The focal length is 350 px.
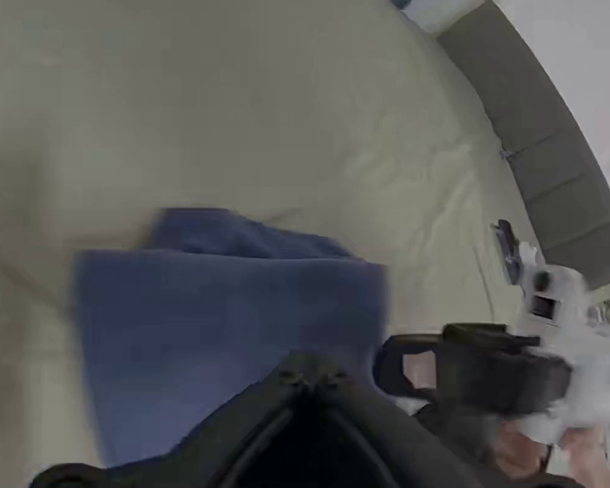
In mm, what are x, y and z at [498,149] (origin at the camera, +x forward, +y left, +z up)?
(957, -609, 288)

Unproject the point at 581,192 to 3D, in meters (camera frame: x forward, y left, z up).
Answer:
(0.818, -0.821, 0.132)

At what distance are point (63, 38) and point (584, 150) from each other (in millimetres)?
1210

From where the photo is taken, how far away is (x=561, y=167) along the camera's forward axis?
0.859 meters

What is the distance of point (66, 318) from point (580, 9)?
213.2cm

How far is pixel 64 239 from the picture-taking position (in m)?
0.164

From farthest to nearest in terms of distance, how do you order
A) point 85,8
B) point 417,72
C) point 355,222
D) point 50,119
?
1. point 417,72
2. point 355,222
3. point 85,8
4. point 50,119

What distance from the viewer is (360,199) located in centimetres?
37.1

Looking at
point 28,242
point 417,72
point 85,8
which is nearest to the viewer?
point 28,242

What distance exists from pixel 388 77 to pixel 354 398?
0.624 meters

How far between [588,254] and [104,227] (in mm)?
1130

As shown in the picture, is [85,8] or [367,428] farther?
[85,8]

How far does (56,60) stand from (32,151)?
75mm

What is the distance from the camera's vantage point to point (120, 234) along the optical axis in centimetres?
18.8

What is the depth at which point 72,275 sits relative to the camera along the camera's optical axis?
0.532 ft

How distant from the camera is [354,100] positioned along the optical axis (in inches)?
17.60

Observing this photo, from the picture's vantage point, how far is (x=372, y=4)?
2.548 ft

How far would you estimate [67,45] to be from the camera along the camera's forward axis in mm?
186

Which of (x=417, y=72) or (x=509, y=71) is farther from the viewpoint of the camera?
(x=509, y=71)

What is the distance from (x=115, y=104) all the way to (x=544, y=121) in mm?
1167

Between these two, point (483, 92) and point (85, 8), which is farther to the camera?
point (483, 92)

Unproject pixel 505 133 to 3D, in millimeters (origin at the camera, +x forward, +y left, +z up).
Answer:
(983, -658, 353)

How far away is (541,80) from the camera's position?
2.947 ft
